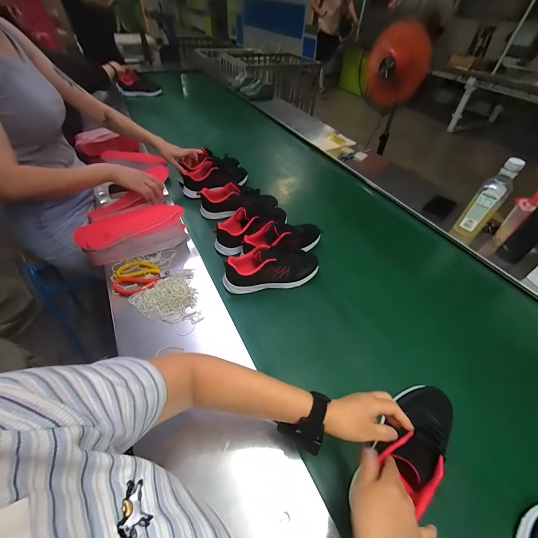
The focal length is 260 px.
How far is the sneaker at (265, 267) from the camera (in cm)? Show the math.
Edge pixels: (224, 273), (318, 262)
Physical size across the line of sight ≈ 25.8 cm
Apparent size = sqrt((318 - 224)^2 + (273 - 262)^2) = 95 px
Distance = focal length * physical size / apparent size = 260 * 25.8 / 95 = 70.6 cm
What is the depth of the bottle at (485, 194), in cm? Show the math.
Edge pixels: (519, 157), (461, 235)
Physical size across the line of sight ≈ 29.9 cm
Apparent size = sqrt((519 - 461)^2 + (235 - 157)^2) = 97 px
Distance = focal length * physical size / apparent size = 260 * 29.9 / 97 = 80.1 cm
